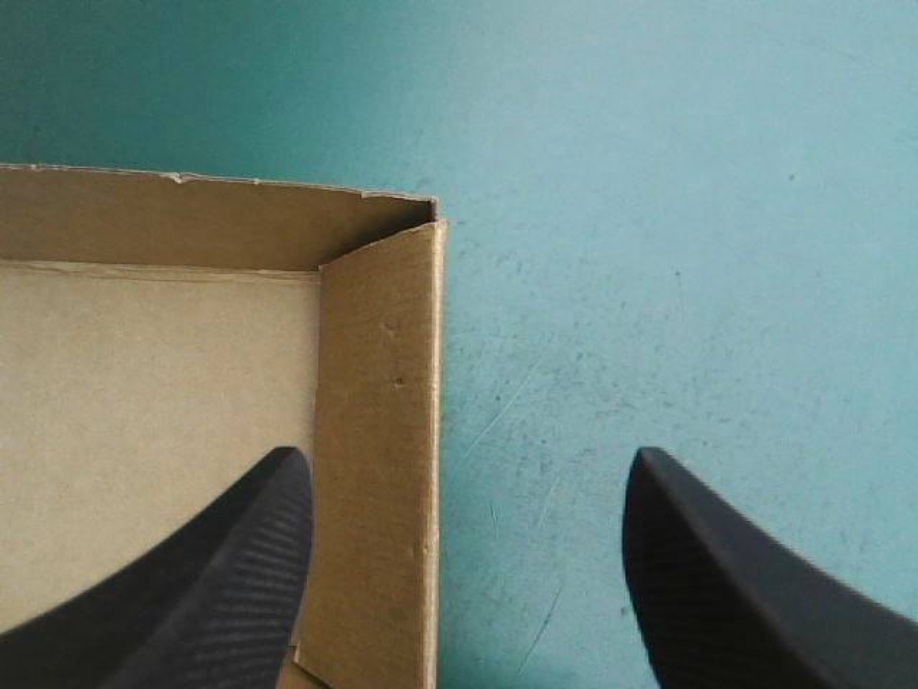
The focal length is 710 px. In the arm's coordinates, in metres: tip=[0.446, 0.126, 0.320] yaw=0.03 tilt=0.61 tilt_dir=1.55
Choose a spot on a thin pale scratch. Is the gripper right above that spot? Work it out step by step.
Thin pale scratch: pixel (547, 623)
Spot straight below the gripper: (437, 489)
Gap right in the image ≈ 0.053 m
Gap up in the image ≈ -0.060 m
Image right, in the arm's axes = (cos(yaw), sin(yaw)) = (cos(0.03), sin(0.03)) = (1.000, 0.030)
Image up, in the arm's axes = (-sin(yaw), cos(yaw)) = (-0.030, 1.000)
Move = gap right · image right + gap up · image up = 0.053 · (1.000, 0.030) + (-0.060) · (-0.030, 1.000) = (0.055, -0.058) m
New position = tip + move = (0.446, 0.126) + (0.055, -0.058) = (0.501, 0.068) m
Length of the move = √(0.055² + (-0.058)²) = 0.080 m
Lined up (within 0.02 m)? 0.080 ≥ 0.02, so no
